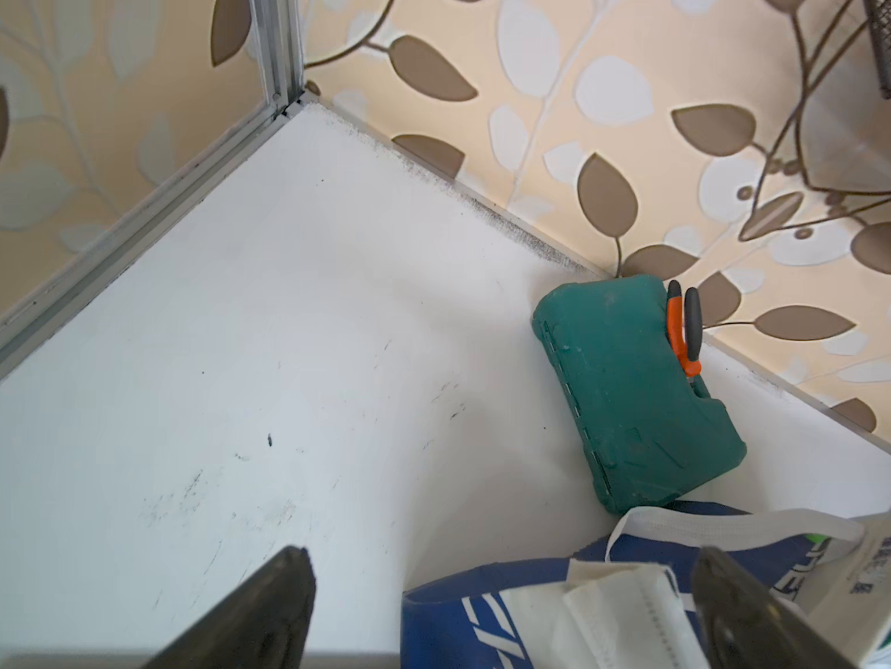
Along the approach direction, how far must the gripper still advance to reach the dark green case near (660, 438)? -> Approx. 264 mm.
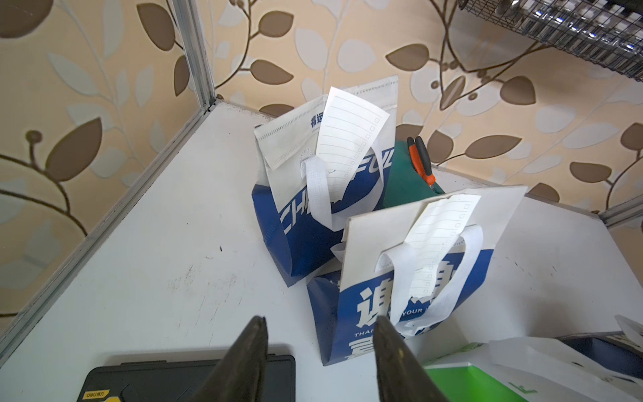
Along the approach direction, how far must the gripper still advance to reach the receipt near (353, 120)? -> Approx. 188 mm.
